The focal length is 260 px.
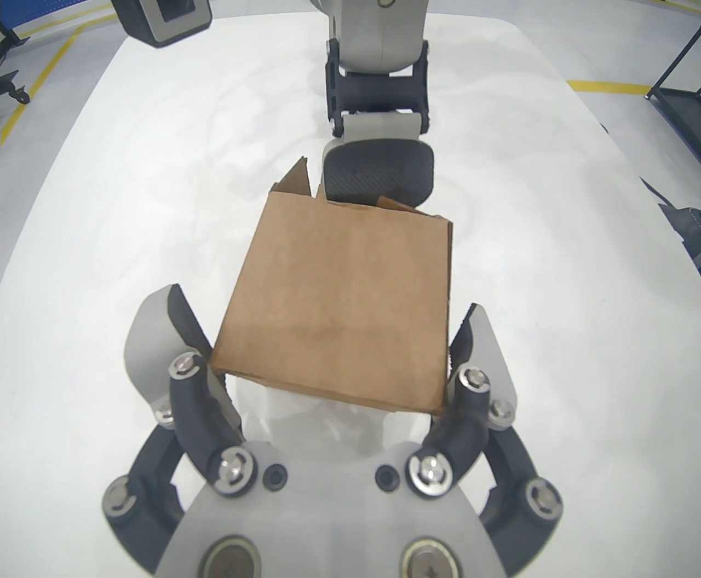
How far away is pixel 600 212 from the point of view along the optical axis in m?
0.223

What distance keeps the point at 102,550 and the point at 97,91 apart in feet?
1.490

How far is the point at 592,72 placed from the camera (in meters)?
1.257

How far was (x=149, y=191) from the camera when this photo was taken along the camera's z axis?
22.5cm

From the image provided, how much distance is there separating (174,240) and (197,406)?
0.586 ft

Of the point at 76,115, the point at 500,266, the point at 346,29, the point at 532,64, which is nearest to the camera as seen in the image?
the point at 346,29

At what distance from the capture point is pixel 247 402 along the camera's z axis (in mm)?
159

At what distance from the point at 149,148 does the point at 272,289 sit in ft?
0.846

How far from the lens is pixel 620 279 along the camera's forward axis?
0.640ft

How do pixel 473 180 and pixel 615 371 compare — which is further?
pixel 473 180

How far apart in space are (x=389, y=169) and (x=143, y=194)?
8.60 inches

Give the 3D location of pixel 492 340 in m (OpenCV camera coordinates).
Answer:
(0.060, 0.018, 0.099)

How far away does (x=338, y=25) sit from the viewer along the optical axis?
0.356 ft

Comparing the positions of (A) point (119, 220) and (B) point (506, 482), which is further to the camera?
(A) point (119, 220)

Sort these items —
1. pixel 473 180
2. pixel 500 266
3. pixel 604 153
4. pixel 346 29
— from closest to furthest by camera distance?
pixel 346 29, pixel 500 266, pixel 473 180, pixel 604 153

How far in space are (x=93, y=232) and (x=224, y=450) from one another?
0.804ft

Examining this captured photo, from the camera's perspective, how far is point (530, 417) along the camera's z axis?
155 millimetres

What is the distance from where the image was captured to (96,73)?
1443 mm

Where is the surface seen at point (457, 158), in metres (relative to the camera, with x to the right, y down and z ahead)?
(0.117, -0.129, 0.246)

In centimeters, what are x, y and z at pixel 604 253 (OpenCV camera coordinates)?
(22.5, -3.3, 20.5)

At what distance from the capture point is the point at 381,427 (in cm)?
15.4

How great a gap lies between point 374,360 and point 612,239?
0.873 ft

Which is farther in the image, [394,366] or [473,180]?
[473,180]
